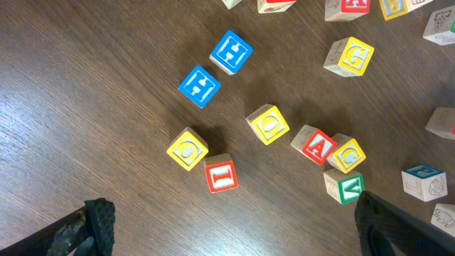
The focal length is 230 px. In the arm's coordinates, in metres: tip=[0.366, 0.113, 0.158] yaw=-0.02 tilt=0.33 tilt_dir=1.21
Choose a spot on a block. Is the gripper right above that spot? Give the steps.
Block: at (188, 148)
Going straight down, the gripper lands at: (209, 137)
Gap right in the image ≈ -0.022 m
Gap up in the image ≈ -0.006 m
Image right, in the arm's axes = (cos(yaw), sin(yaw)) = (cos(-0.02), sin(-0.02)) = (1.000, -0.020)
Image up, in the arm's axes = (-sin(yaw), cos(yaw)) = (0.020, 1.000)
Move = gap right × image right + gap up × image up = -0.022 × (1.000, -0.020) + (-0.006) × (0.020, 1.000) = (-0.022, -0.006) m
Target = tip + move = (0.366, 0.113) + (-0.022, -0.006) = (0.344, 0.107) m
Length of the move = √((-0.022)² + (-0.006)²) = 0.023 m
Lined up (within 0.02 m)? 0.023 ≥ 0.02, so no
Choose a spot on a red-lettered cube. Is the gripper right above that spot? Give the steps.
Red-lettered cube: at (220, 169)
Going straight down, the gripper lands at: (209, 137)
Gap right in the image ≈ 0.011 m
Gap up in the image ≈ -0.028 m
Image right, in the arm's axes = (cos(yaw), sin(yaw)) = (cos(-0.02), sin(-0.02)) = (1.000, -0.020)
Image up, in the arm's axes = (-sin(yaw), cos(yaw)) = (0.020, 1.000)
Move = gap right × image right + gap up × image up = 0.011 × (1.000, -0.020) + (-0.028) × (0.020, 1.000) = (0.010, -0.028) m
Target = tip + move = (0.366, 0.113) + (0.010, -0.028) = (0.376, 0.085) m
Length of the move = √(0.010² + (-0.028)²) = 0.030 m
Lined up (within 0.02 m)? 0.030 ≥ 0.02, so no
